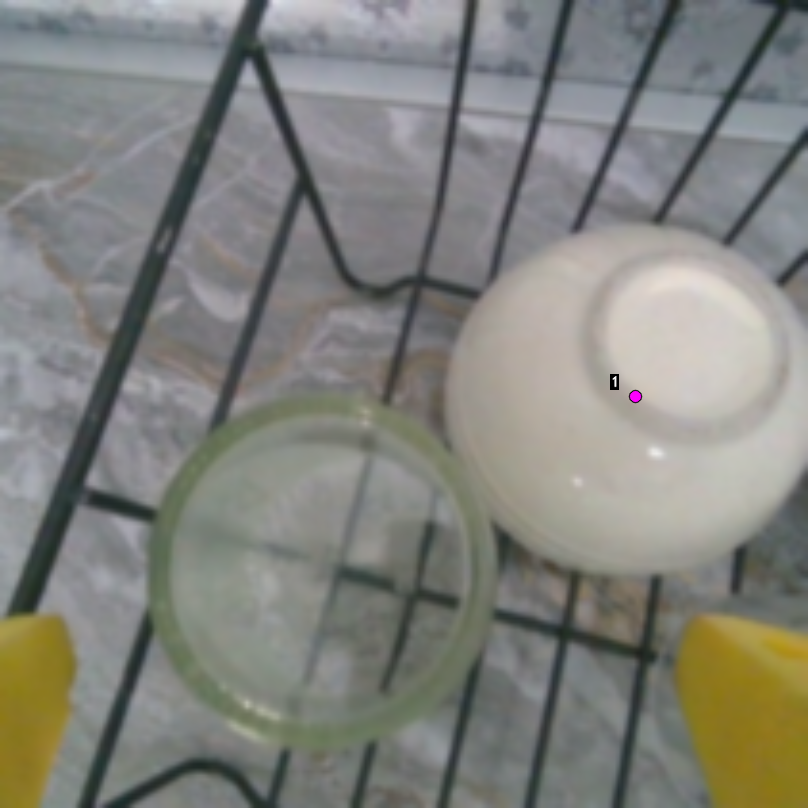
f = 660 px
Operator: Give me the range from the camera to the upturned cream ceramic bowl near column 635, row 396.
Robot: 166 millimetres
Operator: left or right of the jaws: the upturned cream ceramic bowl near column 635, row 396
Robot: right
